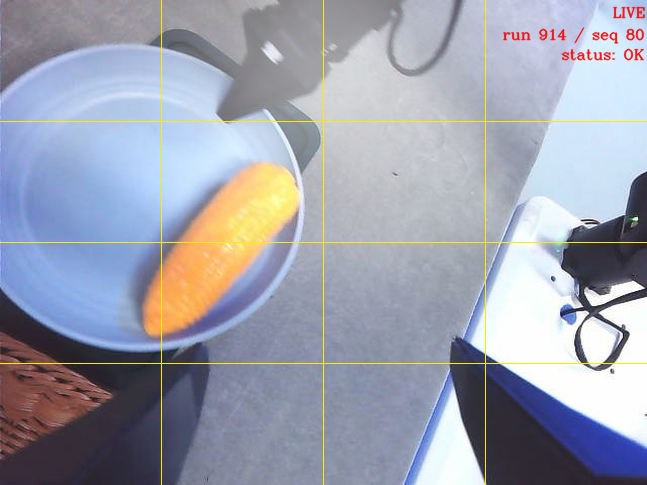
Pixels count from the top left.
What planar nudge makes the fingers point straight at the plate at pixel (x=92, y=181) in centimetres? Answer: left 15.8 centimetres, up 0.3 centimetres
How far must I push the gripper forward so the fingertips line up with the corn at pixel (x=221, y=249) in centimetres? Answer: around 17.2 centimetres
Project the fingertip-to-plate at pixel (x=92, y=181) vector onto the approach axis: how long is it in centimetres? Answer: around 19.4 centimetres
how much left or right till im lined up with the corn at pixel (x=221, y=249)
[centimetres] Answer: left 7.2 centimetres
